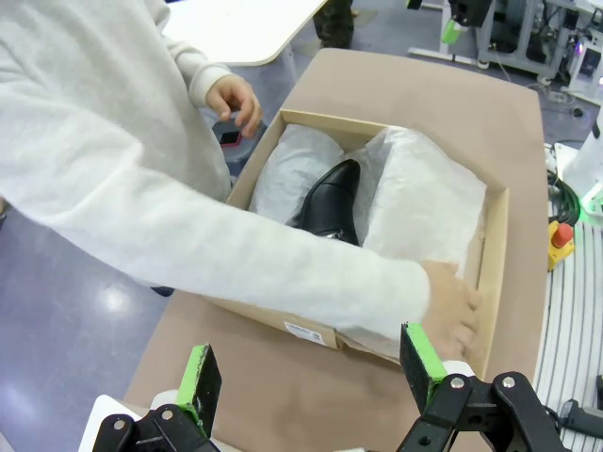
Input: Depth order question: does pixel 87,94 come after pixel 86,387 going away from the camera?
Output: Nope
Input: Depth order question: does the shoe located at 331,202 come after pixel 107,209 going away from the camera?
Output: Yep
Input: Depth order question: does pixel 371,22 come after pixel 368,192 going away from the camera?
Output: Yep
